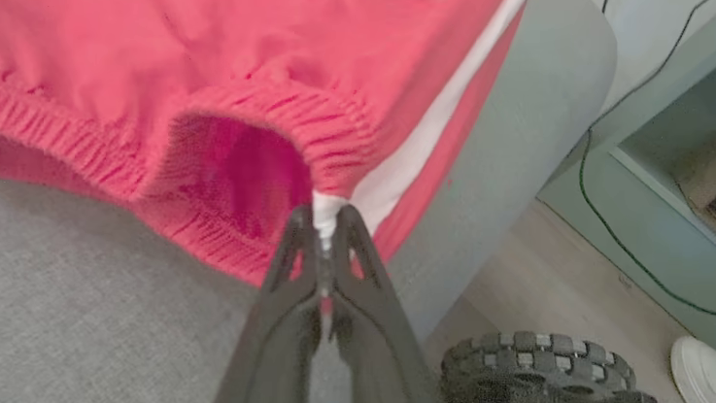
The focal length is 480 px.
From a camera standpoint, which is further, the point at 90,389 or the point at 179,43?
the point at 179,43

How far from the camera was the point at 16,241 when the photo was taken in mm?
164

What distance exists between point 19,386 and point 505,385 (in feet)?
1.43

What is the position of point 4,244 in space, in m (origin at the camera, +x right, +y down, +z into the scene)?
(-0.128, 0.016, 0.162)

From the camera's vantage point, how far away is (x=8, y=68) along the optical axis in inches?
5.97

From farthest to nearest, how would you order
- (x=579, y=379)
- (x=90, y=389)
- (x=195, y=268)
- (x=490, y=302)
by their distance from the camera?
(x=490, y=302), (x=579, y=379), (x=195, y=268), (x=90, y=389)

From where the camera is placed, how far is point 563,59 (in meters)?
0.46

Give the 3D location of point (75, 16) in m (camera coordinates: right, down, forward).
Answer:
(-0.120, -0.078, 0.188)

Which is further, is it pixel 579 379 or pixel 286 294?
pixel 579 379

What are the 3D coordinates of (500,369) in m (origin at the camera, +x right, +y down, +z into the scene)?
(0.139, 0.164, 0.482)

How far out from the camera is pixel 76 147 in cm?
15.1

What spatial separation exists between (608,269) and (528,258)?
18.2 centimetres

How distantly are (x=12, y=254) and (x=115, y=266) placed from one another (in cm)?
3.5

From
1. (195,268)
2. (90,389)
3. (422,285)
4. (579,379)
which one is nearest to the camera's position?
(90,389)

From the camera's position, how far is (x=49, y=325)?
160 millimetres

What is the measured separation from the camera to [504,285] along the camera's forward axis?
775mm

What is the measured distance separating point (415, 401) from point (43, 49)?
0.18 meters

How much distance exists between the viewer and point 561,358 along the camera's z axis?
0.47m

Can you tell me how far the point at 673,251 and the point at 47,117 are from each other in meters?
0.93

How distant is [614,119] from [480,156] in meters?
0.57

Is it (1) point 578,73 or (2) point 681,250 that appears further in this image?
(2) point 681,250

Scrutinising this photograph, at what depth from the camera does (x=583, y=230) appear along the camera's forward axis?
2.955ft

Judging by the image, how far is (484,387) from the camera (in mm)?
495
